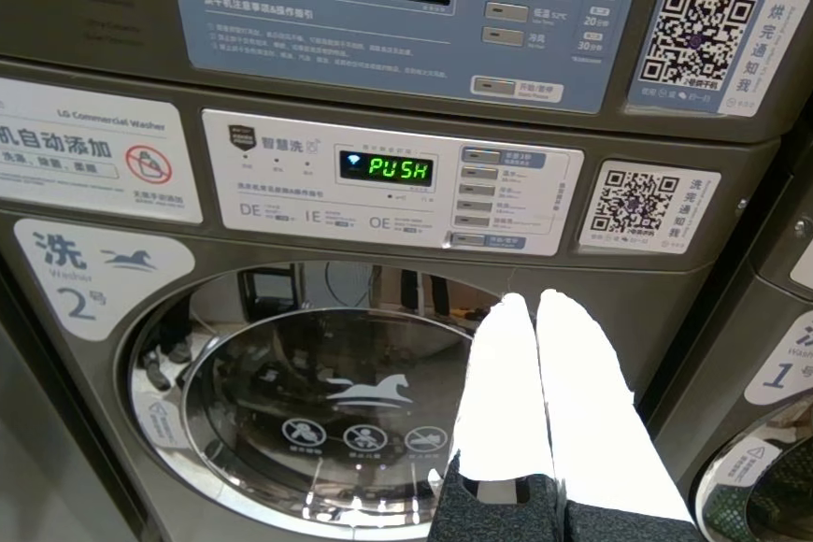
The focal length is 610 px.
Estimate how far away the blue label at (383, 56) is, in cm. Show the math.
Real span ≈ 28.0 cm
Opposite edges: (190, 56), (614, 56)
Span in the image = 614 - 190 = 424 px
Depth = focal length × real span / span in the image = 610 × 28.0 / 424 = 40.3 cm
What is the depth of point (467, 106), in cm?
42.6
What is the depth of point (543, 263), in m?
0.54
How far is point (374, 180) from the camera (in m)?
0.47
